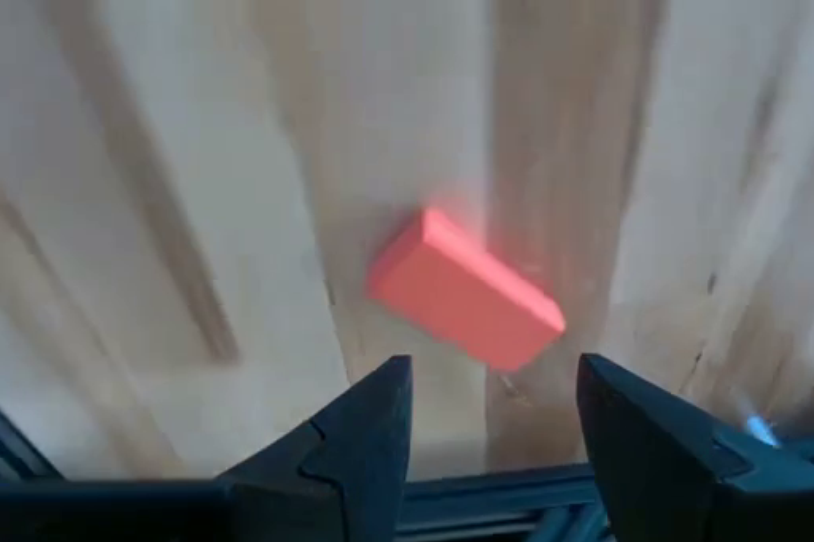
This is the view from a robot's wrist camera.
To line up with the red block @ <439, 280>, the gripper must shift left.
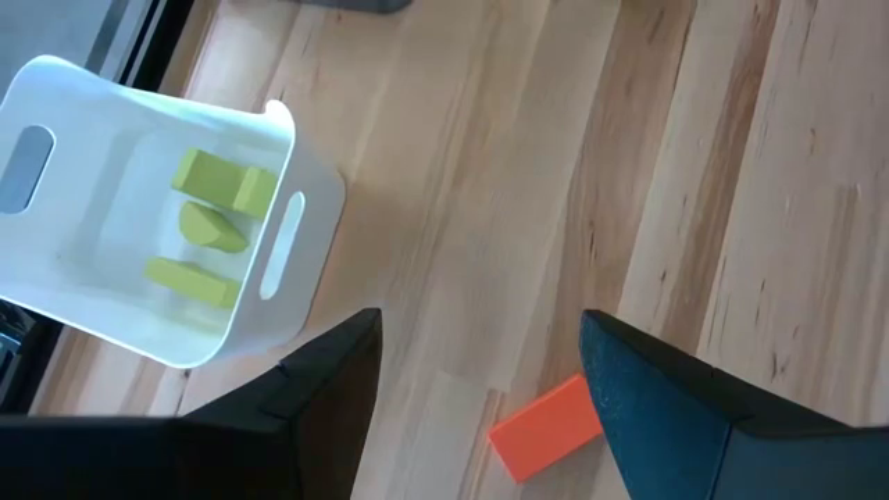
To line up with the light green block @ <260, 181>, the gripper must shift left.
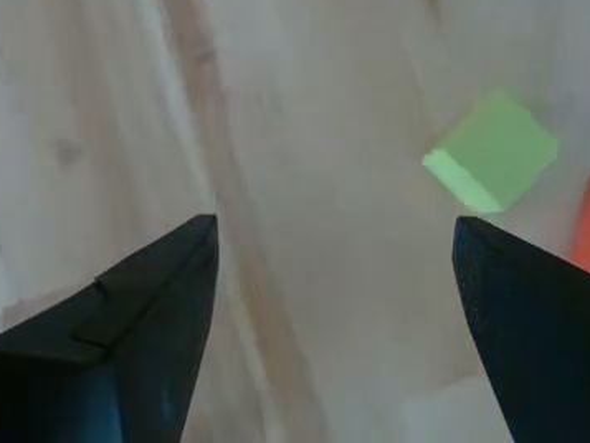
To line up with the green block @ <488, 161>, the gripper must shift right.
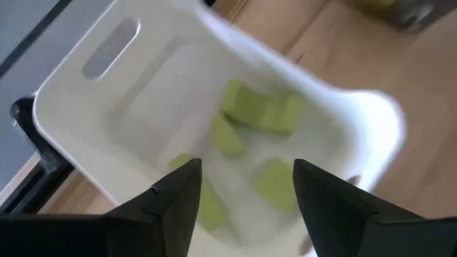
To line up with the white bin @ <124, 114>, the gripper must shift left.
